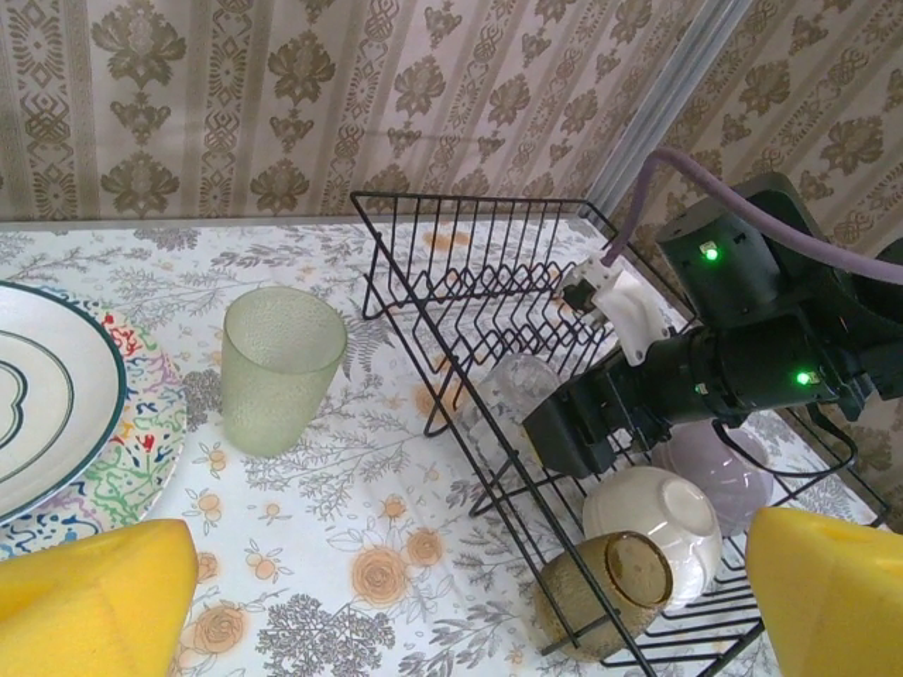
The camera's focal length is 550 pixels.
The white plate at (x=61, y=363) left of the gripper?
Yes.
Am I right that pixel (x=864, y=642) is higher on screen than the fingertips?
No.
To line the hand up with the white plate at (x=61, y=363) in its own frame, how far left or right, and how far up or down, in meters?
Left by 0.281 meters / down by 0.110 meters.
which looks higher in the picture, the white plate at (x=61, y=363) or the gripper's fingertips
The white plate at (x=61, y=363).
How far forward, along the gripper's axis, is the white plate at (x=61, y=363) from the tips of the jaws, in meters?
~0.267 meters.
